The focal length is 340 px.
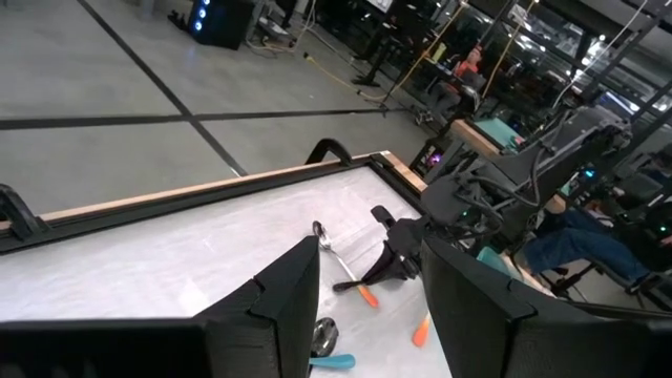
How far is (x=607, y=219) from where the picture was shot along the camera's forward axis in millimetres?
2156

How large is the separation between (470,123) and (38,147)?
7.500 feet

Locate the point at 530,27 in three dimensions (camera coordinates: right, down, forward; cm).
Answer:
(239.4, -206.0, 421.8)

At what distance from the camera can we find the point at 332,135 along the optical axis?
3.106 meters

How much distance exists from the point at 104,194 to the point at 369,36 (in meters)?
4.724

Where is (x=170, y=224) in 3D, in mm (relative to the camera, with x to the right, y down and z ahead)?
(-227, 43, 456)

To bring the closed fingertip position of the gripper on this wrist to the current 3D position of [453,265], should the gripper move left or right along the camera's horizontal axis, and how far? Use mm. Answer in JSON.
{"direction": "right", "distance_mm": 18}

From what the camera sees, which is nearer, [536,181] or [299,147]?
[536,181]

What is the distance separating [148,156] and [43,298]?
162.8 cm

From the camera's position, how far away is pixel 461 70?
3.926 metres

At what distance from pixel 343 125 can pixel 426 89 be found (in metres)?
1.942

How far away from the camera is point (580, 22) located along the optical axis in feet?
13.260

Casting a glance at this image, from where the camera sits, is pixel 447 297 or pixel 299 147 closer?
pixel 447 297

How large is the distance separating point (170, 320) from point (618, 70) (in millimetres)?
5395

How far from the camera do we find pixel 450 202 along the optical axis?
1.471 feet

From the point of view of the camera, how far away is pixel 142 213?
43.5 centimetres

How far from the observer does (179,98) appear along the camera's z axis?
2.316m

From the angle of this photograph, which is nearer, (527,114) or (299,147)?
(299,147)

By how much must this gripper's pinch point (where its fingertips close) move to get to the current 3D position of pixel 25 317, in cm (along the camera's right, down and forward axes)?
(-29.2, 9.4, 19.4)

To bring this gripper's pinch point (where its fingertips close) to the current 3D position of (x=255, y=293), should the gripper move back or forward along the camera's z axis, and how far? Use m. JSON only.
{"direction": "back", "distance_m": 0.041}

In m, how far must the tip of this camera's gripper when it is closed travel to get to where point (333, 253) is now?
0.476

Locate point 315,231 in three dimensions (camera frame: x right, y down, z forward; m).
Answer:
(-0.041, 0.067, 0.581)

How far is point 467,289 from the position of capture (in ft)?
0.243

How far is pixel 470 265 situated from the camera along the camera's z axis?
8.3 cm

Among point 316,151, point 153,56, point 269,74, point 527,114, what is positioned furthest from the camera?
point 527,114

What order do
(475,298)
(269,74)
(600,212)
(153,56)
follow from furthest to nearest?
(269,74)
(153,56)
(600,212)
(475,298)

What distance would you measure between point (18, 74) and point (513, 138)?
2.924 metres
